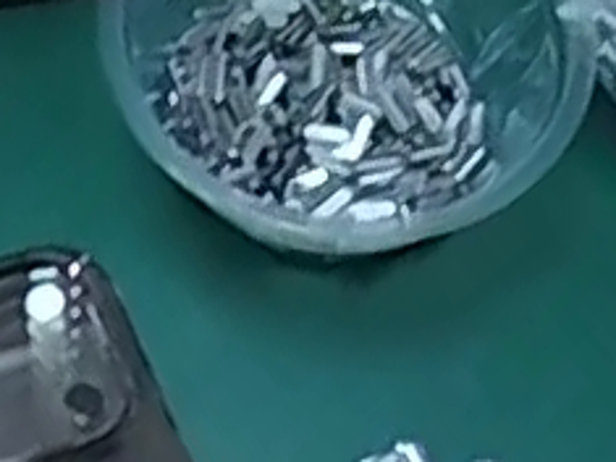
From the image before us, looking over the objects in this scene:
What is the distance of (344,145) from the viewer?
380mm

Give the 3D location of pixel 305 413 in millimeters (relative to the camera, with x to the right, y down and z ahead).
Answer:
(-1, 42, 355)

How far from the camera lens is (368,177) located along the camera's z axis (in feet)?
1.227

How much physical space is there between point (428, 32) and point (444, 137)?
0.029 m

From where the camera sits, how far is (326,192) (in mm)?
370

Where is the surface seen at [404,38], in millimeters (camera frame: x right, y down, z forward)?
(25, -49, 389)

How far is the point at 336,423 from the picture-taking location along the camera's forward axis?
356 mm

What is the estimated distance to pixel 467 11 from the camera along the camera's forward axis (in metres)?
0.382

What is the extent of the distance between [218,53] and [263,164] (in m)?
0.031

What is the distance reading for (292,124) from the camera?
380 millimetres

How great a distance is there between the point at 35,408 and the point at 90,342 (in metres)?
0.016

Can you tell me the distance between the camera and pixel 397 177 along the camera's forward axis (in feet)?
1.221

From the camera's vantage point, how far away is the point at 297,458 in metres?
0.350

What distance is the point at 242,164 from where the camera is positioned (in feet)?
1.208

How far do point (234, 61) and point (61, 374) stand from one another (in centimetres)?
12.7

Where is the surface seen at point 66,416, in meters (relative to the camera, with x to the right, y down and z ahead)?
(-0.044, 0.033, 0.275)
